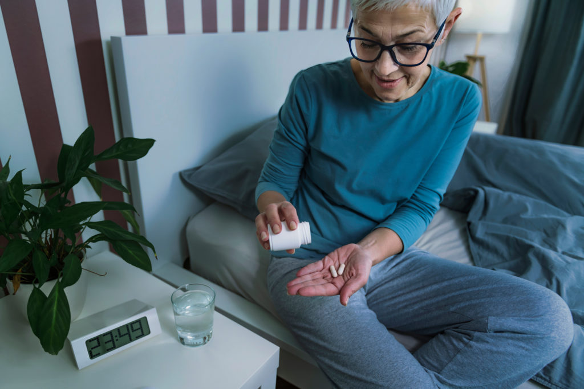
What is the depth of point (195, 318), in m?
0.784
